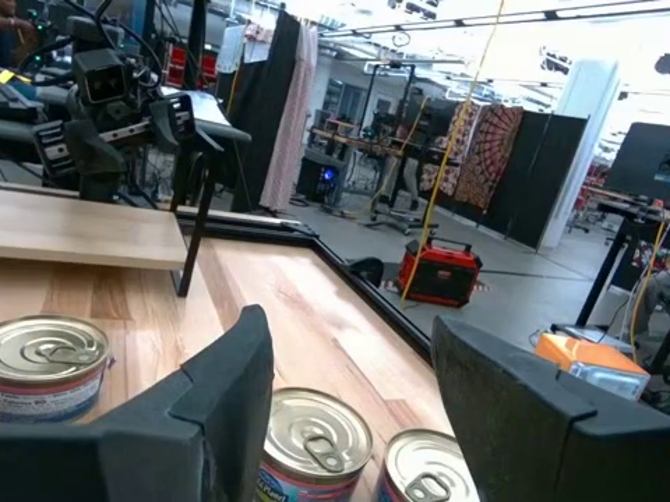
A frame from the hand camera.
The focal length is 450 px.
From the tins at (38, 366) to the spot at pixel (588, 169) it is 6.00 metres.
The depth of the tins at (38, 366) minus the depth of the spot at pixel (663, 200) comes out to -2.34 metres.
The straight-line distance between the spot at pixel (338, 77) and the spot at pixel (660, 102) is 3.34 metres.
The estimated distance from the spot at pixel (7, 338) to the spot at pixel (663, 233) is 3.04 metres.
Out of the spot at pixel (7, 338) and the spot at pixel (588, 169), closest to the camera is the spot at pixel (7, 338).
